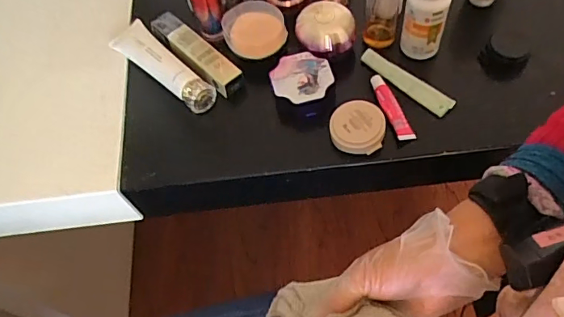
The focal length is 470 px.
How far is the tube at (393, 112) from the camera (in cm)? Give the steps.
Opposite edges: (373, 75), (409, 141)
True size ~ 9.1 cm
Apparent size = sqrt((409 - 373)**2 + (141 - 75)**2) = 75 px
Distance from the camera = focal length * true size / apparent size = 470 * 9.1 / 75 = 57.0 cm
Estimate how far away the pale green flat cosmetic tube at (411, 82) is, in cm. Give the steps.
Opposite edges: (361, 56), (450, 111)
True size ~ 13.1 cm
Apparent size = sqrt((450 - 361)**2 + (111 - 56)**2) = 105 px
Distance from the camera = focal length * true size / apparent size = 470 * 13.1 / 105 = 58.6 cm
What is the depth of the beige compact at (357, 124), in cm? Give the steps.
Opposite edges: (328, 127), (386, 127)
True size ~ 6.7 cm
Apparent size = 386 - 328 = 58 px
Distance from the camera = focal length * true size / apparent size = 470 * 6.7 / 58 = 54.3 cm
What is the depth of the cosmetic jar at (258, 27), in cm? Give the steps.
Opposite edges: (222, 31), (287, 32)
True size ~ 8.1 cm
Apparent size = sqrt((287 - 222)**2 + (32 - 31)**2) = 65 px
Distance from the camera = focal length * true size / apparent size = 470 * 8.1 / 65 = 58.6 cm
